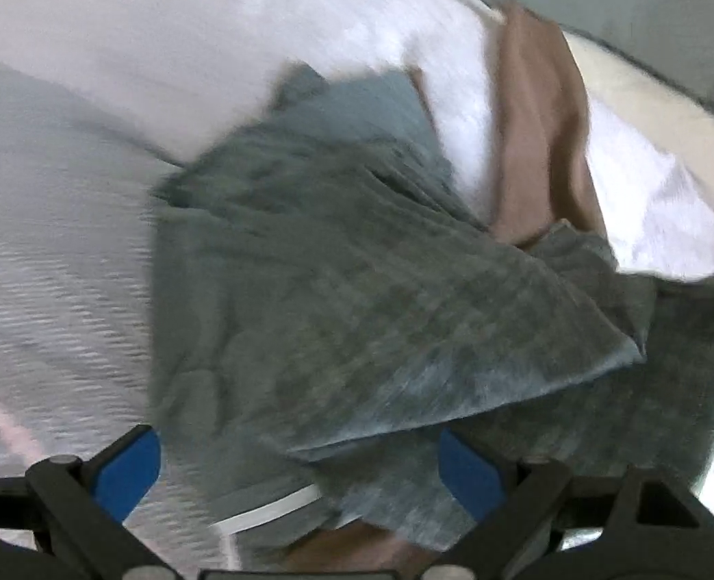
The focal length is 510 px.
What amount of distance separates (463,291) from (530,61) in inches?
10.39

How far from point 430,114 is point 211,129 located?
0.587 ft

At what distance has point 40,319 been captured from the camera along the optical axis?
37.2 centimetres

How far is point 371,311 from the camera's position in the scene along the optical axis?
261 millimetres

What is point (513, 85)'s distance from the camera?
38.7cm

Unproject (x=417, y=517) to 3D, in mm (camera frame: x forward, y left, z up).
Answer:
(226, -31, -108)

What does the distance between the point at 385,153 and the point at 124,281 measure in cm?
22.8

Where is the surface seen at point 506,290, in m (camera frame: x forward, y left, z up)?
(0.246, -0.074, 0.000)

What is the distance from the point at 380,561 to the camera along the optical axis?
235 millimetres

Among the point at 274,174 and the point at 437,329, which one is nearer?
the point at 437,329

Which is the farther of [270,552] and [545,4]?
[545,4]

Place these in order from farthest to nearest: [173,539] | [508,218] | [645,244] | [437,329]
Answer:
[645,244] > [508,218] > [173,539] > [437,329]

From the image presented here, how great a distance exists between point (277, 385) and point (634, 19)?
1.837 feet

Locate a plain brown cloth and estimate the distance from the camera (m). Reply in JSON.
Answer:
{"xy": [542, 146], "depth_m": 0.380}

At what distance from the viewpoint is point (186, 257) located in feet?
1.21

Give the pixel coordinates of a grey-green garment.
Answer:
(309, 298)

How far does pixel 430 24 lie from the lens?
416 mm

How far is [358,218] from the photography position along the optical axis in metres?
0.33

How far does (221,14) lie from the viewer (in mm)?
419
